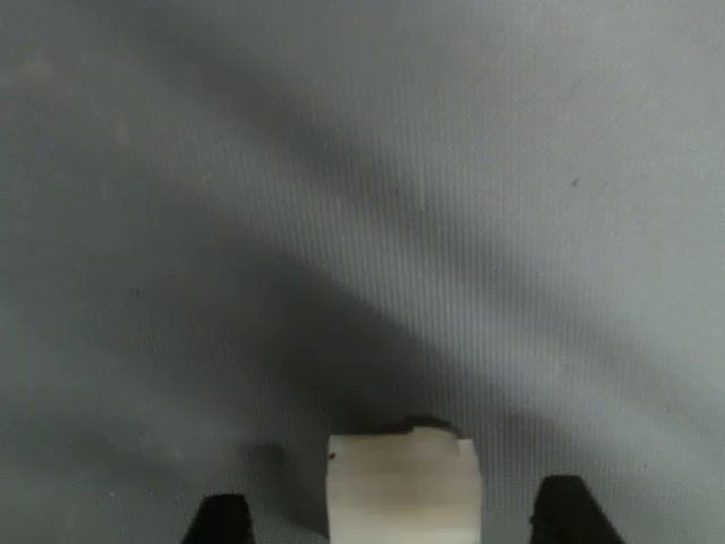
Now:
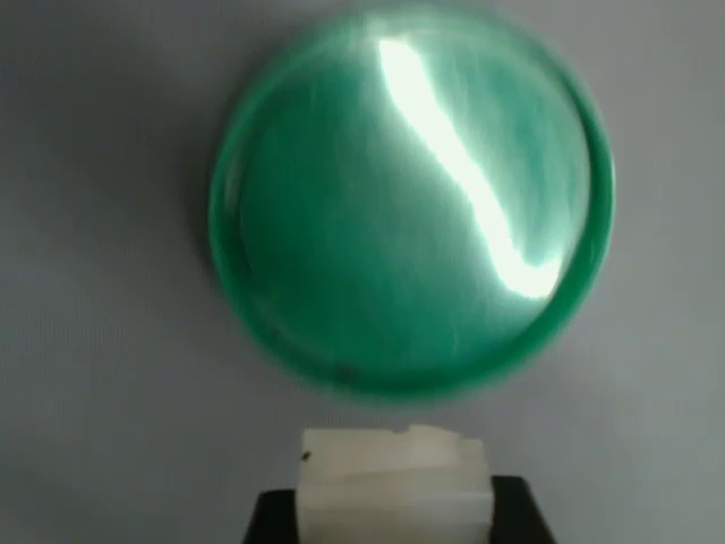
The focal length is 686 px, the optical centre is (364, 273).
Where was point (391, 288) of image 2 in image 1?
out of view
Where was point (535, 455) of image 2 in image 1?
[43, 256]
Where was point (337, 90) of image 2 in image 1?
out of view
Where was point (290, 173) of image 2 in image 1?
out of view
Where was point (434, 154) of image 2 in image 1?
out of view
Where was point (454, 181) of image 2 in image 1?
out of view
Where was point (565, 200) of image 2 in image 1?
out of view
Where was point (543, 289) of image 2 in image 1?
out of view
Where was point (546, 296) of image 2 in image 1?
out of view
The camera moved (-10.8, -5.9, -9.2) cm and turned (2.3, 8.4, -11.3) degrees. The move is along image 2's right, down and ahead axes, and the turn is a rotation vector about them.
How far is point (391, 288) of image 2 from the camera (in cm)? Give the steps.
Match in image 1: out of view, so can't triangulate
Depth by eye: about 16.2 cm
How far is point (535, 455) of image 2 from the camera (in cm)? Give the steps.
Match in image 1: (43, 256)
Lens distortion: small
With the camera's turn undone = (43, 256) rotated by (-2.3, -8.4, 11.3) degrees = (-80, 205)
Disparity in x = -80 - 535 = -615 px
Pixels from centre = -80 - 364 = -444 px
Depth = (focal length * move right - pixels from centre * move ahead) / disparity = (686 * (-10.8) - (-444) * (-9.2)) / (-615) = (-7408.8 - 4084.8) / (-615) = -11493.6 / (-615) = 18.7 cm
